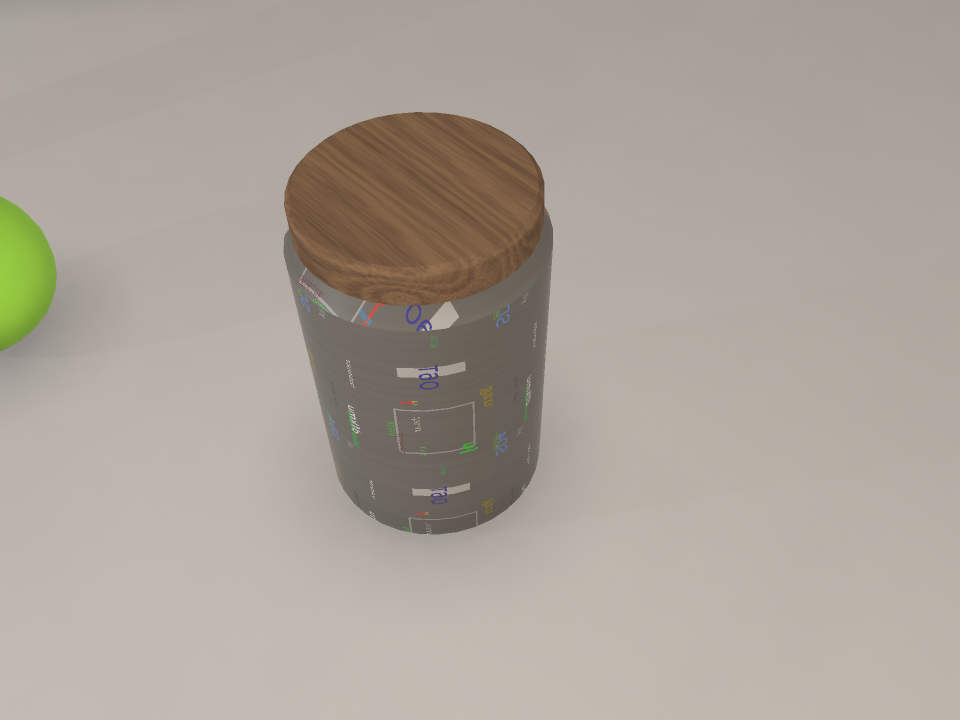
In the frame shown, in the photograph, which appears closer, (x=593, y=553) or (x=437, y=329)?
(x=437, y=329)

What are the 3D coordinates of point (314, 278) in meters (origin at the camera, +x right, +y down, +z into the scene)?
(-0.049, -0.024, 0.259)

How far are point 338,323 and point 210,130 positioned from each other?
1.053ft

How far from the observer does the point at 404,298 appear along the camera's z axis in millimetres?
245

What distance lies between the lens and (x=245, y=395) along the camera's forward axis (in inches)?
15.37

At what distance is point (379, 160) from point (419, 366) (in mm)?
66

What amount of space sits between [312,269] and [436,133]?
0.063 metres

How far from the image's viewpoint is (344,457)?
1.053ft

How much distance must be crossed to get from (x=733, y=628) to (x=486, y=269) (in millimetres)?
168

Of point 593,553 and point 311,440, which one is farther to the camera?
point 311,440

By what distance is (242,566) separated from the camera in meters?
0.335

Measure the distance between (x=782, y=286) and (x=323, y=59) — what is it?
0.334 metres

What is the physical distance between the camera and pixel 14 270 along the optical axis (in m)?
0.374

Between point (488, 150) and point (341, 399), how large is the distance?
0.307 ft

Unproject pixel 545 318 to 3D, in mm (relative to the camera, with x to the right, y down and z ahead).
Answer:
(22, -14, 289)

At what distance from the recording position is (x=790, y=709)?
0.297 m

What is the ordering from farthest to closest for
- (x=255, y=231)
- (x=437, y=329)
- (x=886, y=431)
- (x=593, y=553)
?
(x=255, y=231) → (x=886, y=431) → (x=593, y=553) → (x=437, y=329)

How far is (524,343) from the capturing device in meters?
0.278

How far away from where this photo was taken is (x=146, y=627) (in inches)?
12.57

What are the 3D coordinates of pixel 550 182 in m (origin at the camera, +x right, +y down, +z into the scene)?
(0.039, -0.099, 0.488)

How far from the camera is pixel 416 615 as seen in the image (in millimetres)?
321

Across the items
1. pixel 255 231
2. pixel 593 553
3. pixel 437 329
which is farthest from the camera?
pixel 255 231

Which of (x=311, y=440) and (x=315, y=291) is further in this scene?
(x=311, y=440)
